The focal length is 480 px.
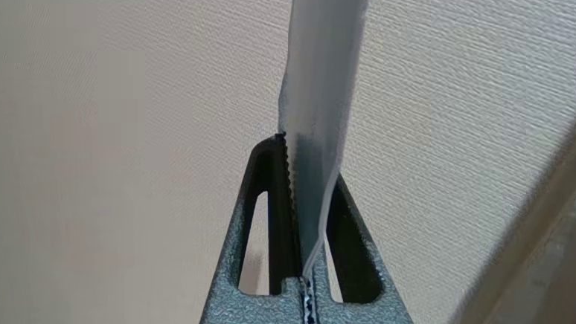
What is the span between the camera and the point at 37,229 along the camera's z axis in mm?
337

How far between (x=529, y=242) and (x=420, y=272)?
0.039 m

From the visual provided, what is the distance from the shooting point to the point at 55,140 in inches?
10.51

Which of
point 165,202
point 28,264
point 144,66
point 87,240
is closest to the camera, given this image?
point 144,66

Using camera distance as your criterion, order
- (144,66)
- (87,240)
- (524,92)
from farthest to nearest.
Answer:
(87,240) → (144,66) → (524,92)

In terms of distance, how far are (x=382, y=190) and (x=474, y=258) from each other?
3.5 centimetres

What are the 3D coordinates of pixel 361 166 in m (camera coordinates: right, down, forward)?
(0.024, 0.001, 0.163)

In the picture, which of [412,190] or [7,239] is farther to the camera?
[7,239]

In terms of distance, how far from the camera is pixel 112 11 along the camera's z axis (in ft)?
0.641

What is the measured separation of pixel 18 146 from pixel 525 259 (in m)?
0.290

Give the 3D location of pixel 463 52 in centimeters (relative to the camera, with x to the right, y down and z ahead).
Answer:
(4.5, -2.8, 13.0)

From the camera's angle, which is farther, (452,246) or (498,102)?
(452,246)

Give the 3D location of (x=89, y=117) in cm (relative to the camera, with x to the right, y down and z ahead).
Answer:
(-10.2, -2.3, 23.7)

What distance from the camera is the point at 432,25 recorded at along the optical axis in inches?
5.16

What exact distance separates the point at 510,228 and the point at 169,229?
6.33 inches

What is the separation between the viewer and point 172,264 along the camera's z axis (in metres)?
0.258

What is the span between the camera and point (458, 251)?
15.8 centimetres

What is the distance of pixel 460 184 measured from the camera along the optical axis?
14.7 cm

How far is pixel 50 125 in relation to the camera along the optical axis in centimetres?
26.3

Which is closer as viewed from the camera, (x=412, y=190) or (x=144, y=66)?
(x=412, y=190)

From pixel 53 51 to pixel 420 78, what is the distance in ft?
0.594

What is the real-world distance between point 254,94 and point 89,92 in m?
0.101

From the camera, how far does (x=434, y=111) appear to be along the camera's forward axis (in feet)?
0.463
